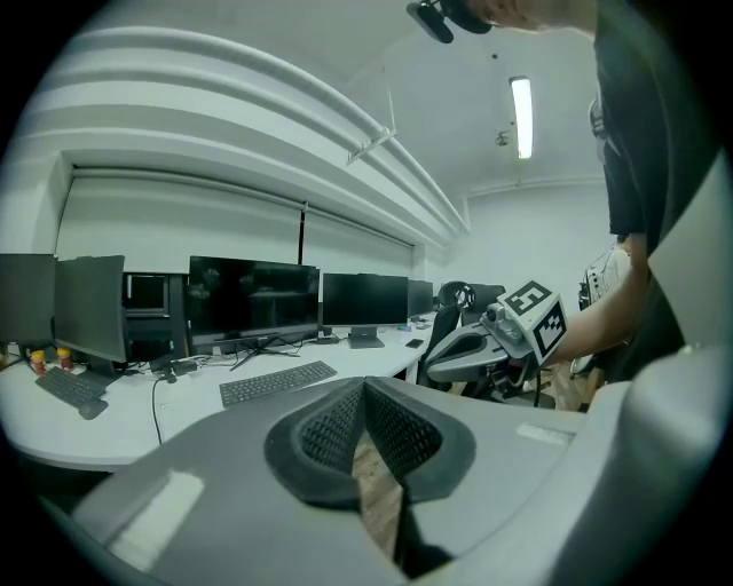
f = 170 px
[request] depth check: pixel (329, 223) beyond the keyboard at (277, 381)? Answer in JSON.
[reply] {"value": true}
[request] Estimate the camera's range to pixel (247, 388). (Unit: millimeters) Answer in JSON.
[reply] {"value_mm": 458}
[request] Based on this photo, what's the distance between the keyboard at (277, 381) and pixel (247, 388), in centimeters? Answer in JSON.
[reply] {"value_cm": 10.6}
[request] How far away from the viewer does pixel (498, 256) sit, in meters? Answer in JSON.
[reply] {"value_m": 2.519}
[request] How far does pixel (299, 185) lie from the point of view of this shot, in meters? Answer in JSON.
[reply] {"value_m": 1.054}
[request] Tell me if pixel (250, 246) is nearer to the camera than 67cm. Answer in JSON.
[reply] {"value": false}
